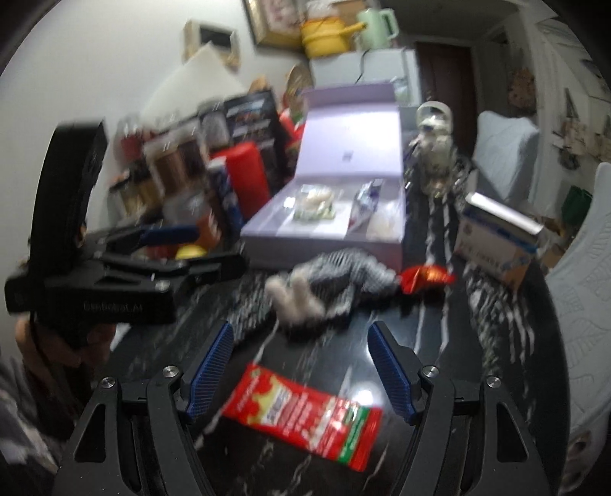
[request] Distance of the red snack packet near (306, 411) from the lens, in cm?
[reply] 16.6 centimeters.
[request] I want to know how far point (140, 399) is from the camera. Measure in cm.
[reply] 6.3 centimeters.
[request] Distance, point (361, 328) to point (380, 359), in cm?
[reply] 14.1 centimeters.
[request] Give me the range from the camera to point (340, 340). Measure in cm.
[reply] 22.9 centimeters.
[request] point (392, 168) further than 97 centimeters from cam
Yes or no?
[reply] No.
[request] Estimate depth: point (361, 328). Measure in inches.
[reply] 9.3 inches.
